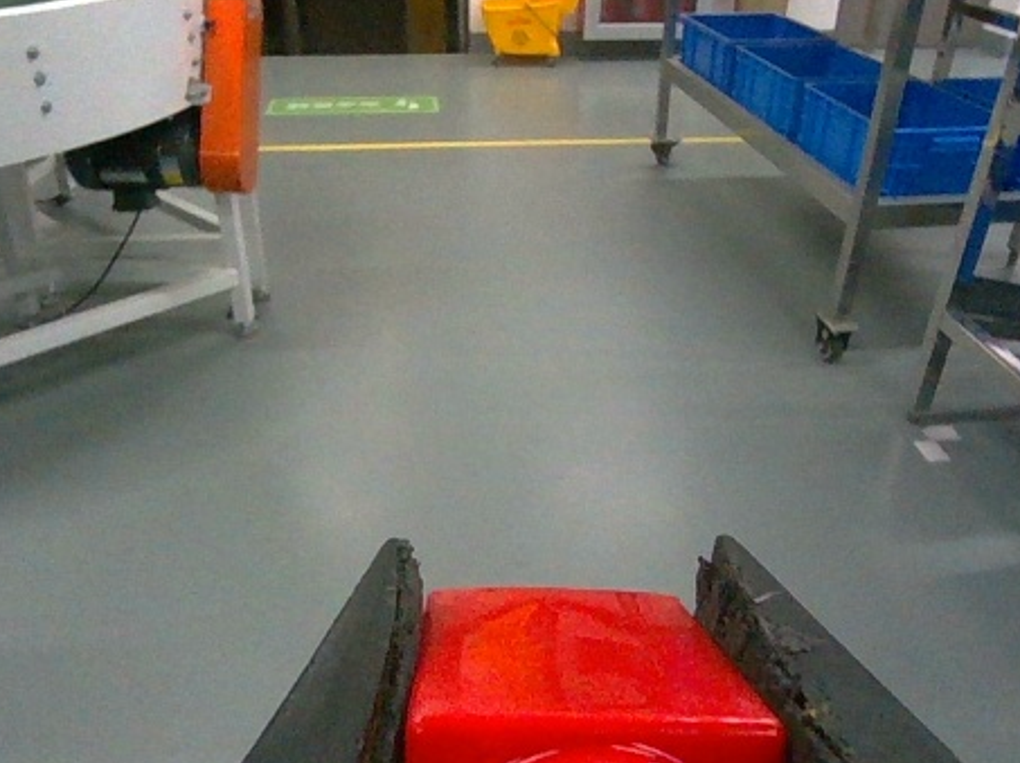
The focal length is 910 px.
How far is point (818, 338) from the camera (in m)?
2.171
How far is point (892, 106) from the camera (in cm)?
183.5
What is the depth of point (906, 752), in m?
0.068
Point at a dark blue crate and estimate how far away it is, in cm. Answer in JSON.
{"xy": [771, 73], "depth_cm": 243.7}
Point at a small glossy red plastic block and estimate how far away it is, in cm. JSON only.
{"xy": [530, 674], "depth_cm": 7.9}
